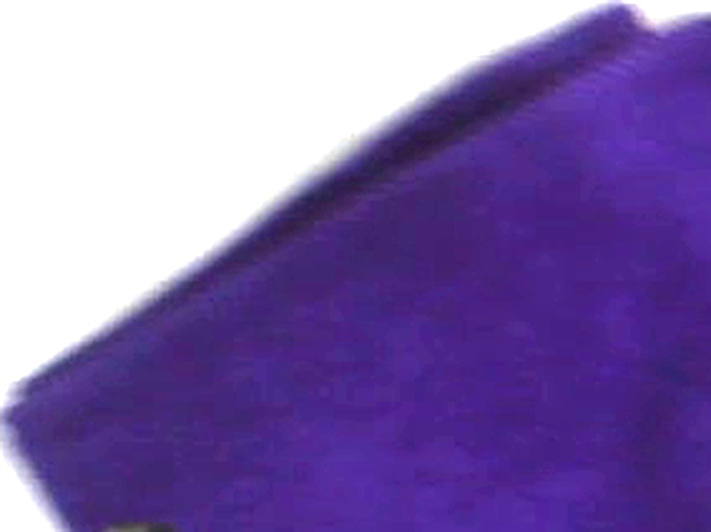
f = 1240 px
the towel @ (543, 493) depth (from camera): 239 mm
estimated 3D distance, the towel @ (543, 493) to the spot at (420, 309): 43 mm
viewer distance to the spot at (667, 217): 239 mm
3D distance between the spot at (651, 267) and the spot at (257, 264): 77 mm
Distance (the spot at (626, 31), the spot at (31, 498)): 144 mm
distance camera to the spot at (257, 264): 236 mm
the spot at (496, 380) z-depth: 240 mm
